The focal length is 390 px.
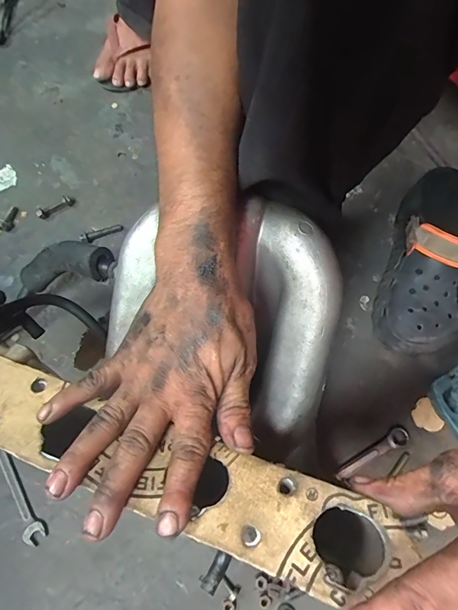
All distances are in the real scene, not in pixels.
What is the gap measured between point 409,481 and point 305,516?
0.06 metres

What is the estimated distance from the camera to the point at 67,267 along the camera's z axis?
430 mm

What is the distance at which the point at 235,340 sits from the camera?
257 millimetres

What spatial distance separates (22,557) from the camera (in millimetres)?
430

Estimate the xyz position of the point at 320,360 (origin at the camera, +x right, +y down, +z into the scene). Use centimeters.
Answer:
(7.5, 4.6, 31.9)

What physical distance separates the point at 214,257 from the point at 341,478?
33.2 centimetres

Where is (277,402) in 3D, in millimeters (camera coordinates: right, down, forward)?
(42, 84, 335)

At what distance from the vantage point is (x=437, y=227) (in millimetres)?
464

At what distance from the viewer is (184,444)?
0.769ft

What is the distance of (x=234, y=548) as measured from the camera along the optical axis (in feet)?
0.69

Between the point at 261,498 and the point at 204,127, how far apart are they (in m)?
0.24

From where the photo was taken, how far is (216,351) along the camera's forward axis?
0.25m

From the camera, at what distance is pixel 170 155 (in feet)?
0.91

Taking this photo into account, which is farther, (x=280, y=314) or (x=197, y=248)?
(x=280, y=314)

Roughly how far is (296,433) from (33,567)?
33.9 centimetres

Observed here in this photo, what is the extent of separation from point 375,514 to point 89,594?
0.37 meters

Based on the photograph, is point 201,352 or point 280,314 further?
point 280,314

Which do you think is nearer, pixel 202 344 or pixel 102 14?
pixel 202 344

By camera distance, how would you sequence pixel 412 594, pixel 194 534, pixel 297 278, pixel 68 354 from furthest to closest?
pixel 68 354
pixel 297 278
pixel 194 534
pixel 412 594

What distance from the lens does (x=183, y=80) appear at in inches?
10.77

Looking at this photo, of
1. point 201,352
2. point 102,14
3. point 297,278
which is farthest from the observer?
point 102,14

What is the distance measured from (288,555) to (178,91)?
302mm

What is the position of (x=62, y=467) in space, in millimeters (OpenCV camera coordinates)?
(-98, 96, 228)
